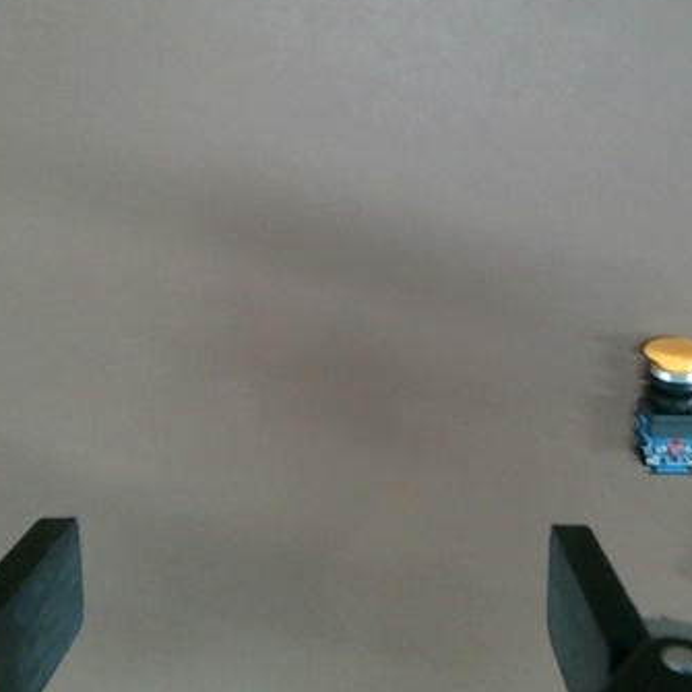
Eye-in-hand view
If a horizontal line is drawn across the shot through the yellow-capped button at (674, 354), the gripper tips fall below it.
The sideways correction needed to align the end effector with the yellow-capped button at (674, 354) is 0.195 m right.
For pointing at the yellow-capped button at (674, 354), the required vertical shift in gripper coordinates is down.
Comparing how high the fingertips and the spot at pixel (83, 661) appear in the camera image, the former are higher.
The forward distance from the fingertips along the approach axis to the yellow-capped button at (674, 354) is 0.314 m.
